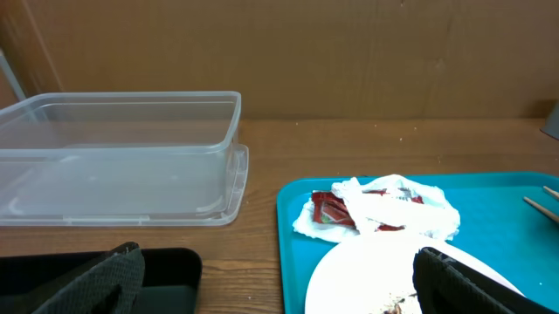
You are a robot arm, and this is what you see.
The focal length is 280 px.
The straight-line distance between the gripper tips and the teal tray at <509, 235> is 35.0 cm.
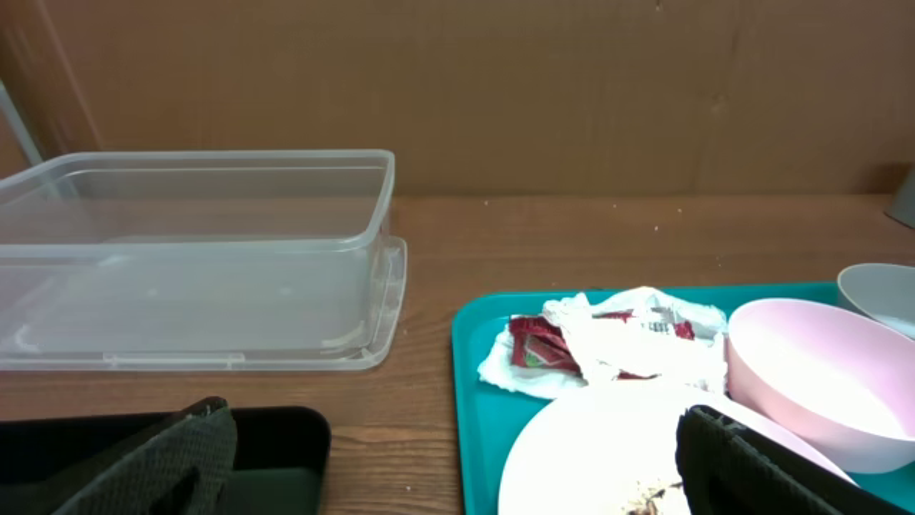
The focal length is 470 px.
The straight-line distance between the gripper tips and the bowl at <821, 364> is 34.3 cm.
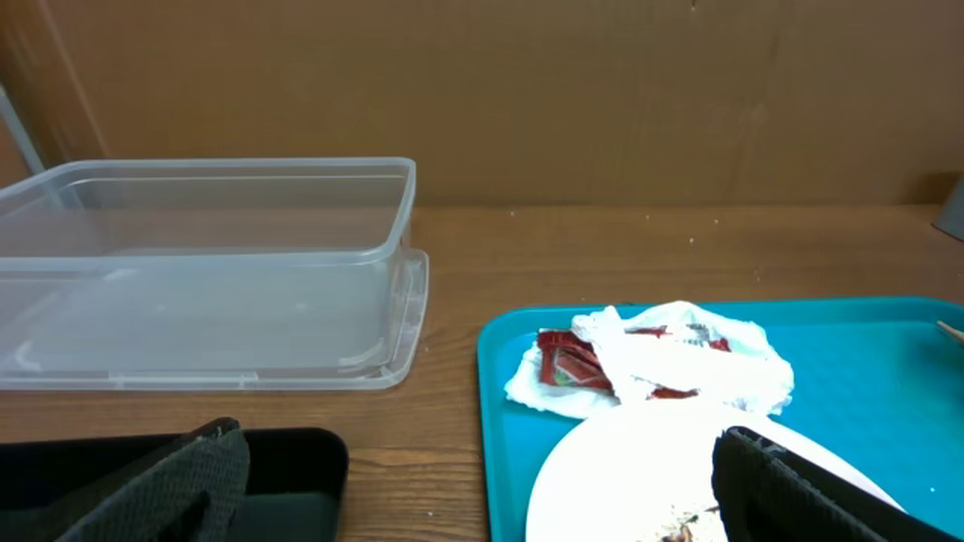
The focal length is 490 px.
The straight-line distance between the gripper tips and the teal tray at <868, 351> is 40.4 cm.
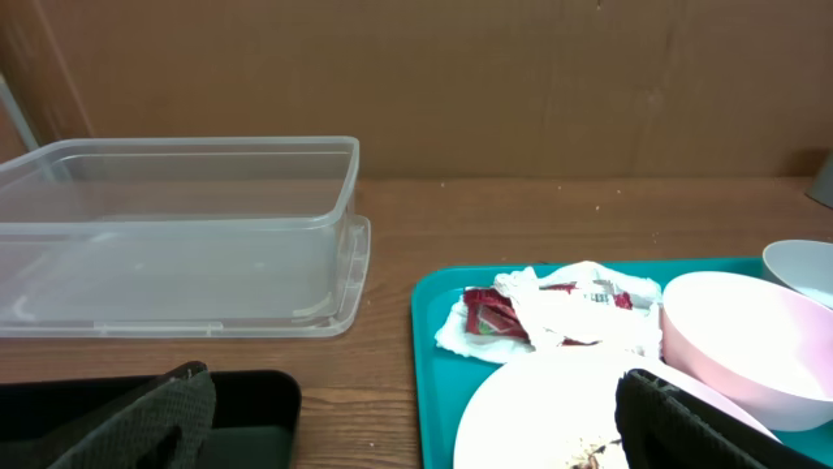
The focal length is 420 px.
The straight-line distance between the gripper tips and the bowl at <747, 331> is 34.2 cm.
